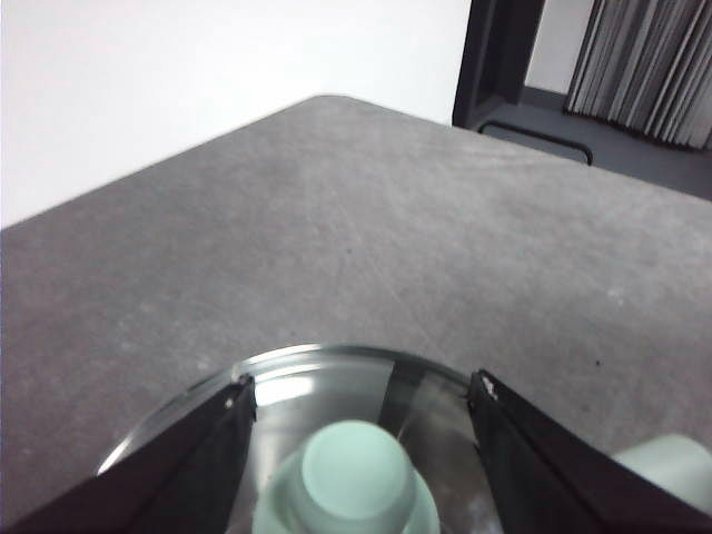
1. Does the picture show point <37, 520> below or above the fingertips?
below
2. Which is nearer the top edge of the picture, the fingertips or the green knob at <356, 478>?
the fingertips
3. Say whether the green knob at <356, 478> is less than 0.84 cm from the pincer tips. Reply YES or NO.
NO
